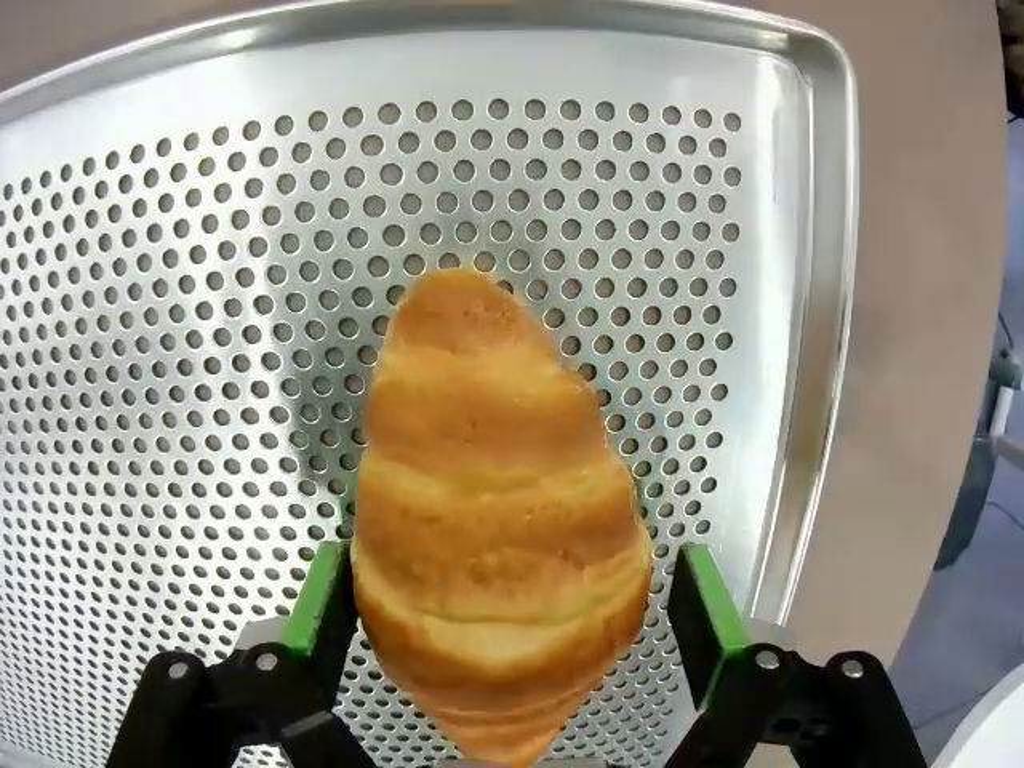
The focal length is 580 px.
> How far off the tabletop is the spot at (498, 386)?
The spot at (498, 386) is 3.4 cm above the tabletop.
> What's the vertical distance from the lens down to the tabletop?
The camera is 13.4 cm above the tabletop.
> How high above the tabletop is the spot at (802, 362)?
Relative to the tabletop, the height of the spot at (802, 362) is 0.0 cm.
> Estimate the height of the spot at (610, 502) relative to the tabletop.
Relative to the tabletop, the height of the spot at (610, 502) is 3.7 cm.
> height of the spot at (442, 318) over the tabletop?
The spot at (442, 318) is 2.6 cm above the tabletop.
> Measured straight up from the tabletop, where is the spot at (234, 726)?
The spot at (234, 726) is 7.3 cm above the tabletop.
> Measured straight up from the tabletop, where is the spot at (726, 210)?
Relative to the tabletop, the height of the spot at (726, 210) is 0.0 cm.
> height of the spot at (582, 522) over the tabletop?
The spot at (582, 522) is 4.0 cm above the tabletop.
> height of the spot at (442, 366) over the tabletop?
Relative to the tabletop, the height of the spot at (442, 366) is 3.1 cm.
